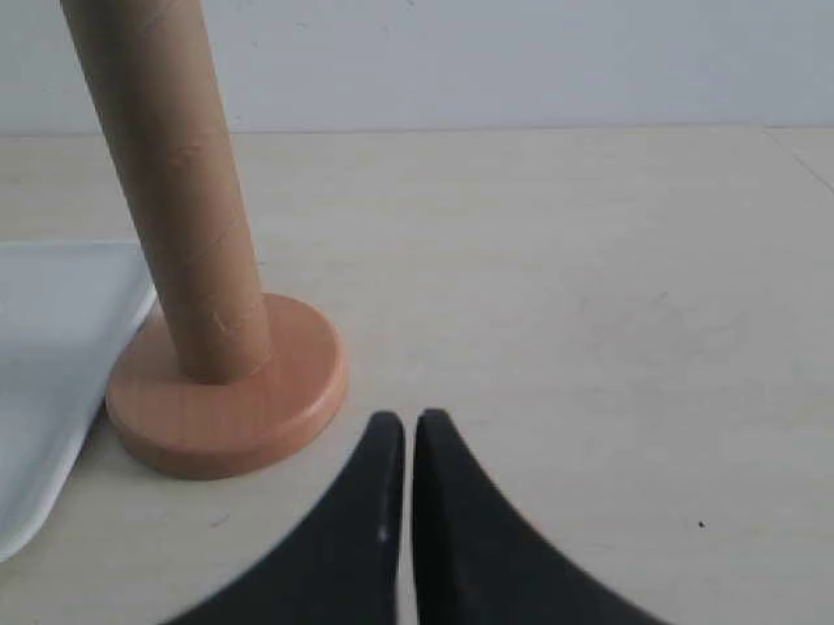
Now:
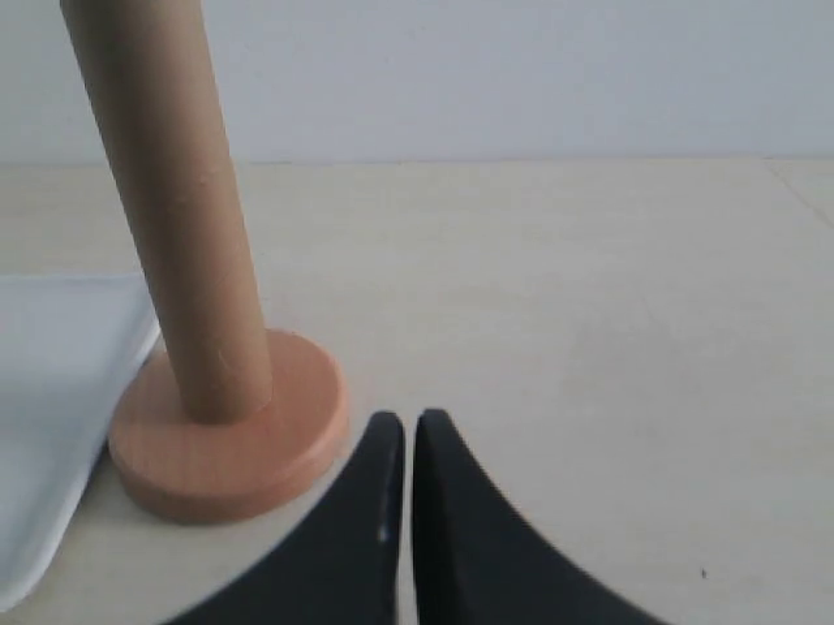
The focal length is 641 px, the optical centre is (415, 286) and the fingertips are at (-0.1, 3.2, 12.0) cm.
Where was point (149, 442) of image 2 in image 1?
[146, 401]
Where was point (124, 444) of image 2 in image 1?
[121, 404]
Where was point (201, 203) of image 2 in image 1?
[196, 166]
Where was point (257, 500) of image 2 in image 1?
[255, 456]
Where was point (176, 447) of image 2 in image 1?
[173, 406]
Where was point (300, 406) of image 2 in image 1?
[297, 367]
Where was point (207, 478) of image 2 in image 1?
[205, 435]
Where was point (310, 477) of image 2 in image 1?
[308, 433]
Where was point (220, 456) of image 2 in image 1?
[218, 414]
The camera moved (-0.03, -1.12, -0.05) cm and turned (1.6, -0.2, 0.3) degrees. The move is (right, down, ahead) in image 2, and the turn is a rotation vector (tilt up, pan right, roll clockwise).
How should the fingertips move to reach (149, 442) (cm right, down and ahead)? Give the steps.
Match in image 1: (146, 401)
Lens distortion: small
With the camera's turn undone = (146, 401) rotated by (-1.6, 0.2, -0.3) degrees = (148, 421)
Shift in y = 421 - 442 = -21 px
Pixels from centre = 421 - 286 = 135 px
Depth = (focal length × move down - pixels from centre × move ahead) / shift = (641 × (-1.12) - 135 × (-0.05)) / (-21) = (-717.92 - (-6.75)) / (-21) = -711.17 / (-21) = 33.9 cm
Right of the camera ≈ -13.9 cm
Down from the camera ≈ 8.2 cm
Offset = (right, down, depth) - fingertips = (-13.9, 8.2, 33.9) - (-0.1, 3.2, 12.0) = (-13.8, 5.0, 21.9) cm
Between the fingers? no
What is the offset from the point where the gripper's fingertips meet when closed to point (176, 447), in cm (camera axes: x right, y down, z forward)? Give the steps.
Match in image 1: (173, 406)
Lens distortion: small
With the camera's turn undone = (173, 406) rotated by (-1.6, 0.2, -0.3) degrees = (175, 426)
Shift in y = 426 - 447 = -21 px
Pixels from centre = 426 - 286 = 140 px
Depth = (focal length × move down - pixels from centre × move ahead) / shift = (641 × (-1.12) - 140 × (-0.05)) / (-21) = (-717.92 - (-7)) / (-21) = -710.92 / (-21) = 33.9 cm
Right of the camera ≈ -12.5 cm
Down from the camera ≈ 8.4 cm
Offset = (right, down, depth) - fingertips = (-12.5, 8.4, 33.9) - (-0.1, 3.2, 12.0) = (-12.4, 5.2, 21.9) cm
Between the fingers? no
